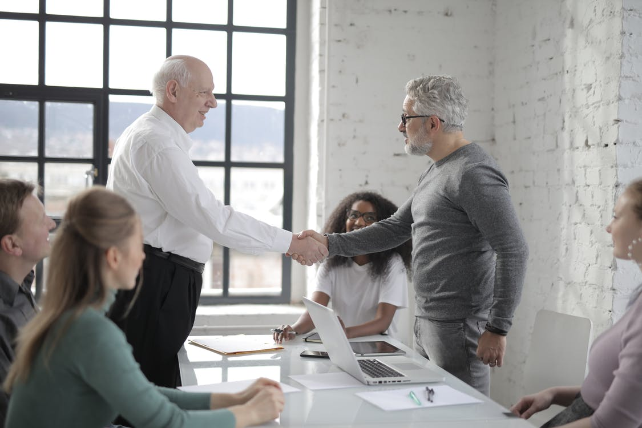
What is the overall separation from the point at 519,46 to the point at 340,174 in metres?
1.17

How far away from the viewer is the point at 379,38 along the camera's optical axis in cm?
363

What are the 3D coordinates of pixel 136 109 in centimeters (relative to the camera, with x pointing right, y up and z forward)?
(-106, 60, 375)

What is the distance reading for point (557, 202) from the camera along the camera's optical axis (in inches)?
123

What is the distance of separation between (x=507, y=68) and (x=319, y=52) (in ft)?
3.42

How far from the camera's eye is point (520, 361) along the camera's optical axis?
342 cm

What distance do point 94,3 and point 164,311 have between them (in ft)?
7.19

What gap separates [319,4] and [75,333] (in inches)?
111

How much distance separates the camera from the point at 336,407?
1.54m

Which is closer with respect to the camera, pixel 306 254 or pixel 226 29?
pixel 306 254

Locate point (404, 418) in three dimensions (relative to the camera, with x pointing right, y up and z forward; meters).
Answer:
(0.19, -0.46, 1.46)

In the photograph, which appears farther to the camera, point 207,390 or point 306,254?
point 306,254

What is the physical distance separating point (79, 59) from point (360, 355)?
254cm

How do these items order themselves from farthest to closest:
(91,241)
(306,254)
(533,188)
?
(533,188), (306,254), (91,241)

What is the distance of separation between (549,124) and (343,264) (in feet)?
4.05

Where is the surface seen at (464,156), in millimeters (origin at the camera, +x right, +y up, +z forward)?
(487, 197, 2227)

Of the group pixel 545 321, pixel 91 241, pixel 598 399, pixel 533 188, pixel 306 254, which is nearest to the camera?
pixel 91 241

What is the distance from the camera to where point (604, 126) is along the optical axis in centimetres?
276

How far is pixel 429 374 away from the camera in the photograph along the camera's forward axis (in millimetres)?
1855

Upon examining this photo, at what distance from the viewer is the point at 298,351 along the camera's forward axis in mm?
2215

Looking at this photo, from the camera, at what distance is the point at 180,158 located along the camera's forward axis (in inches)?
94.9

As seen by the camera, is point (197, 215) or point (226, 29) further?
point (226, 29)

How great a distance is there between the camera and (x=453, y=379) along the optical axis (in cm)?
183
